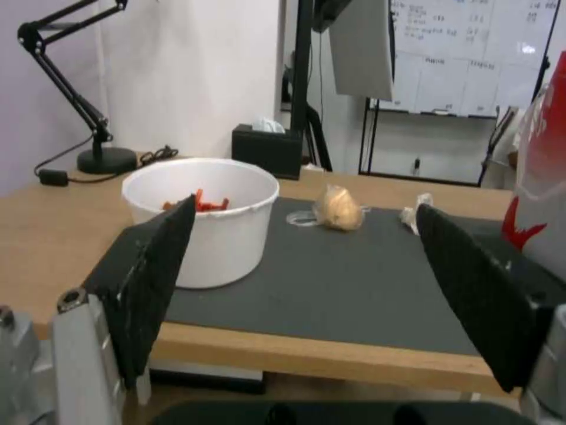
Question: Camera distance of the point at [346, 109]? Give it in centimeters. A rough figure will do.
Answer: 304 centimeters

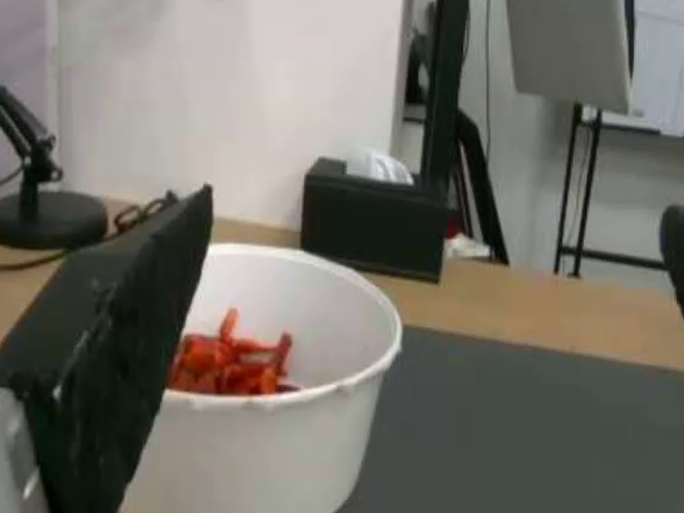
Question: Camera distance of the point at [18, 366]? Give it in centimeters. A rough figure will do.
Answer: 8 centimeters

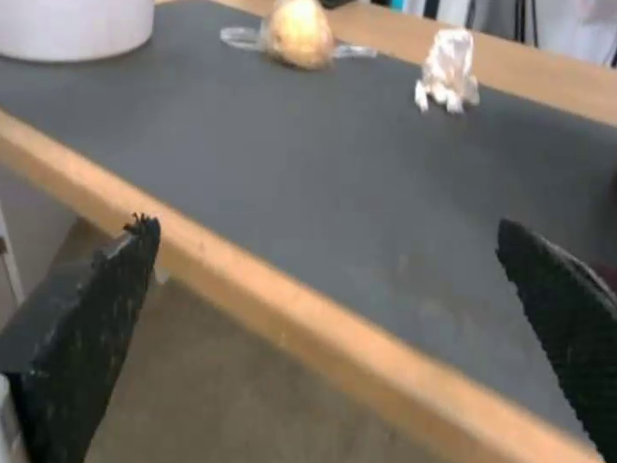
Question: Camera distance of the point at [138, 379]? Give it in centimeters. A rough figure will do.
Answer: 117 centimeters

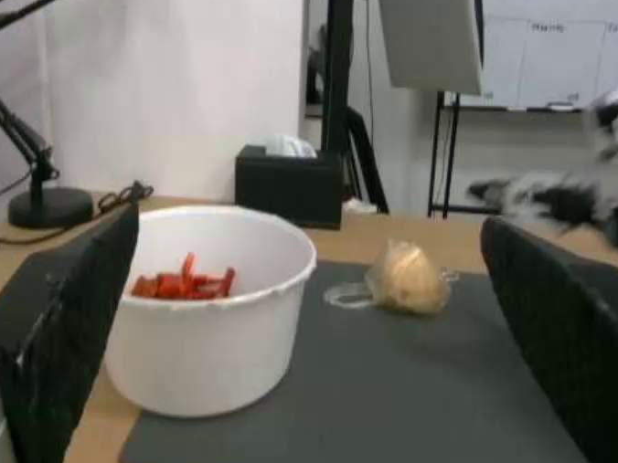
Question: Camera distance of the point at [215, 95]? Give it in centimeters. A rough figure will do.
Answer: 89 centimeters

